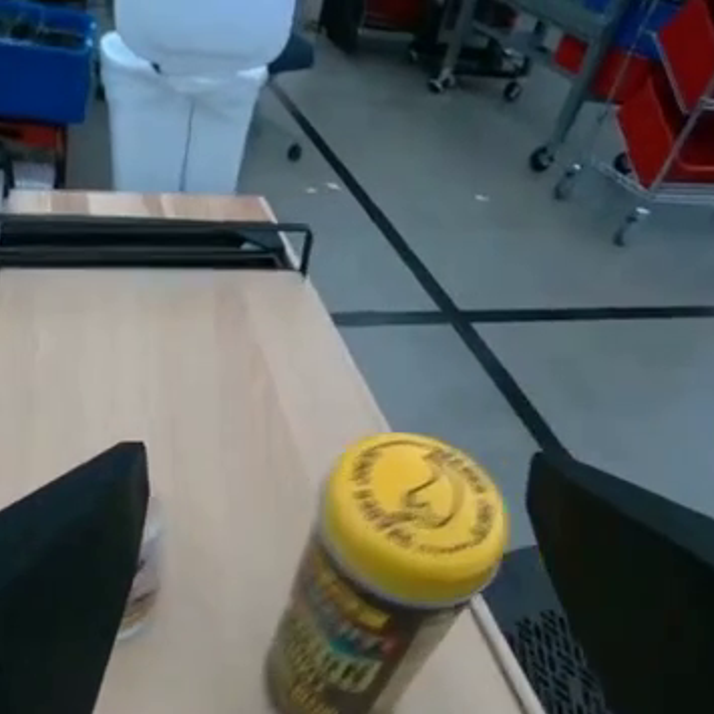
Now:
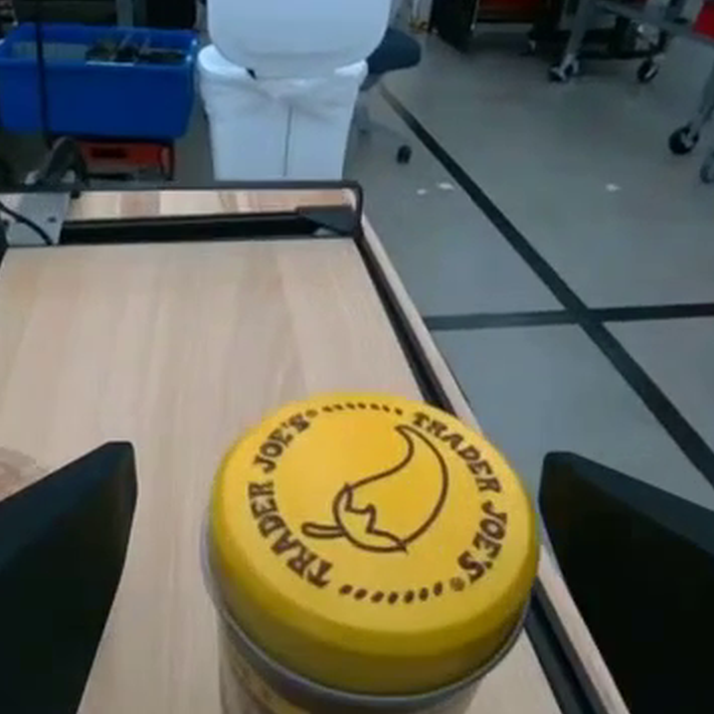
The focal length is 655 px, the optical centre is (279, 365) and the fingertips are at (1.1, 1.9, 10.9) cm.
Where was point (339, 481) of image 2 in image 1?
[405, 489]
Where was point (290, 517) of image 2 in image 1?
[385, 509]
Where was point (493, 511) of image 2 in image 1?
[483, 503]
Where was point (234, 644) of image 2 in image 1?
[341, 583]
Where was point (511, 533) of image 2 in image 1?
[494, 515]
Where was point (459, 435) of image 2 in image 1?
[460, 460]
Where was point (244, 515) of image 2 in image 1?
[354, 509]
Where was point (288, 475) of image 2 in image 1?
[379, 486]
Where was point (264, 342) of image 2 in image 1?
[241, 362]
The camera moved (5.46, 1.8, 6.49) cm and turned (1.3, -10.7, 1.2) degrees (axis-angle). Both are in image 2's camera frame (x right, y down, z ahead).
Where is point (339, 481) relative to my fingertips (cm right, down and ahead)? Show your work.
In image 1: (405, 489)
Lens distortion: small
Without the rotation = (405, 489) rotated by (-1.3, 10.7, -1.2) degrees = (542, 508)
Disparity in x = 542 − 339 = 203 px
Pixels from centre = 542 − 279 = 263 px
Depth = (focal length × move right − pixels from centre × move ahead) ÷ disparity = (655 × 5.46 − 263 × 6.49) ÷ 203 = (3576.3 − 1706.87) ÷ 203 = 1869.43 ÷ 203 = 9.2 cm
Right of the camera = (x − centre x) × depth ÷ focal length = (339 − 279) × 9.2 ÷ 655 = 0.8 cm
Down from the camera = (y − centre y) × depth ÷ focal length = (481 − 365) × 9.2 ÷ 655 = 1.6 cm
Offset = (right, down, depth) − fingertips = (0.8, 1.6, 9.2) − (1.1, 1.9, 10.9) = (-0.3, -0.3, -1.7) cm
Is that point where the fingertips would close? yes
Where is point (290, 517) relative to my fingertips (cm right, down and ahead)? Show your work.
In image 1: (385, 509)
Lens distortion: small
Without the rotation = (385, 509) rotated by (-1.3, 10.7, -1.2) degrees = (520, 529)
Disparity in x = 520 − 290 = 230 px
Pixels from centre = 520 − 279 = 241 px
Depth = (focal length × move right − pixels from centre × move ahead) ÷ disparity = (655 × 5.46 − 241 × 6.49) ÷ 230 = (3576.3 − 1564.09) ÷ 230 = 2012.21 ÷ 230 = 8.7 cm
Right of the camera = (x − centre x) × depth ÷ focal length = (290 − 279) × 8.7 ÷ 655 = 0.1 cm
Down from the camera = (y − centre y) × depth ÷ focal length = (517 − 365) × 8.7 ÷ 655 = 2.0 cm
Offset = (right, down, depth) − fingertips = (0.1, 2.0, 8.7) − (1.1, 1.9, 10.9) = (-1.0, 0.1, -2.2) cm
Is that point where the fingertips would close? yes
